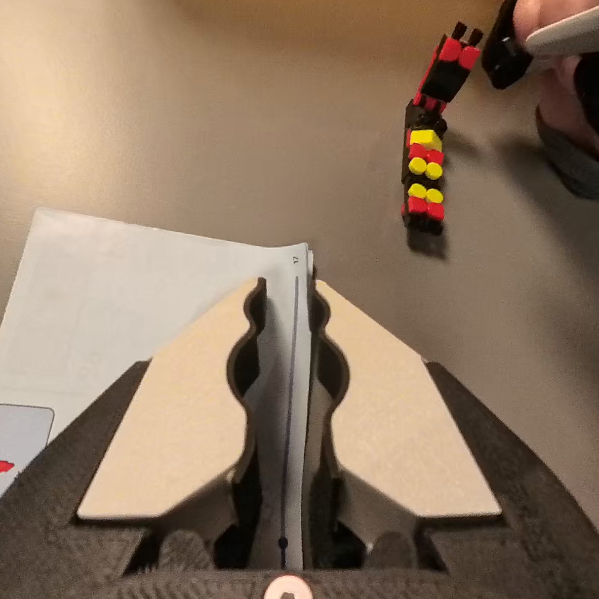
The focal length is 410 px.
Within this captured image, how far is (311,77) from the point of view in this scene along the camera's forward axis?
21.1 cm

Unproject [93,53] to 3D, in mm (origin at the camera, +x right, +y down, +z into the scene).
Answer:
(-89, -105, 181)

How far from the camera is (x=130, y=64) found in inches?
7.26

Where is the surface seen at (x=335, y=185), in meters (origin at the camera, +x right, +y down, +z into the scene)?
(0.016, -0.051, 0.189)

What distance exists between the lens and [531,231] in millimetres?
212

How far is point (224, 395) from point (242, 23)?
20.2cm

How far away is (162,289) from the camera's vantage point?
14.6 centimetres

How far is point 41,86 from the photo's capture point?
0.552ft

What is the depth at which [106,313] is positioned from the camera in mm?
139

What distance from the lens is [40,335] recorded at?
0.132 metres

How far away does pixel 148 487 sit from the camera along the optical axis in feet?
0.214

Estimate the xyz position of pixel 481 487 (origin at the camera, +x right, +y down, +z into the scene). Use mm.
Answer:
(30, 32, 67)

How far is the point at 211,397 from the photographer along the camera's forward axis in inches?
3.30
